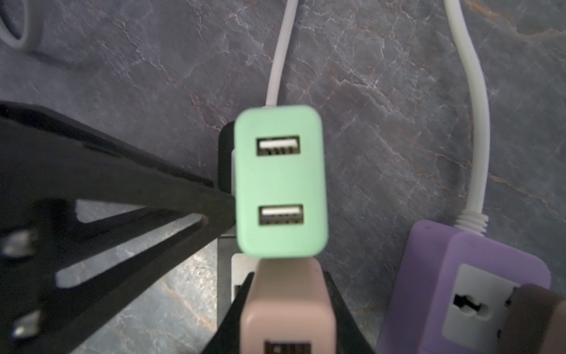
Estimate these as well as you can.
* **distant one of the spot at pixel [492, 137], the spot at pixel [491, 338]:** spot at pixel [492, 137]
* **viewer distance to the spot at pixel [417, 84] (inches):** 5
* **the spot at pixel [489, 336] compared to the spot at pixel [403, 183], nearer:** spot at pixel [489, 336]
